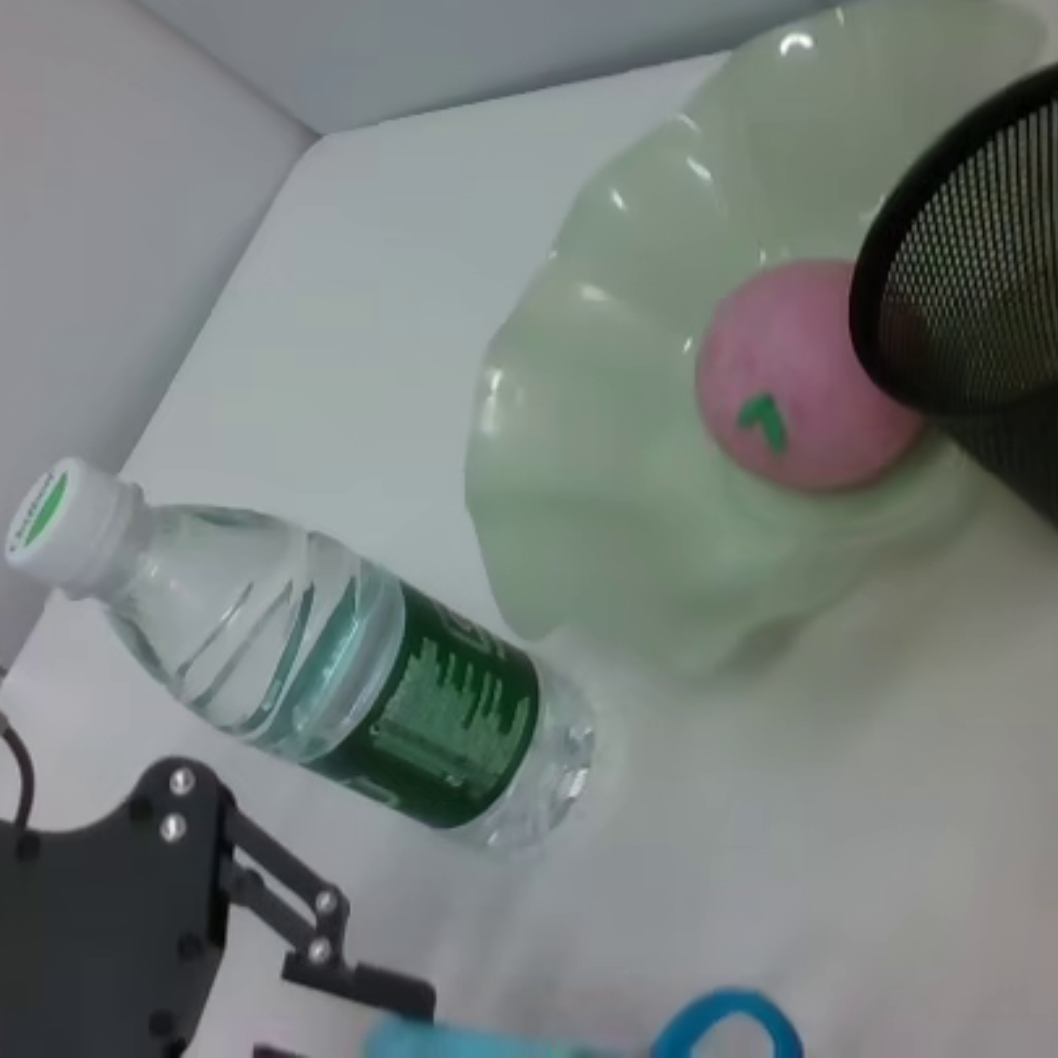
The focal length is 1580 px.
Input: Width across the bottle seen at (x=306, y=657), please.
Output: 58 millimetres.
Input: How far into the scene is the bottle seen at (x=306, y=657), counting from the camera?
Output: 417 millimetres.
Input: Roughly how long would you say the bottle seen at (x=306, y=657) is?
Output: 179 millimetres.
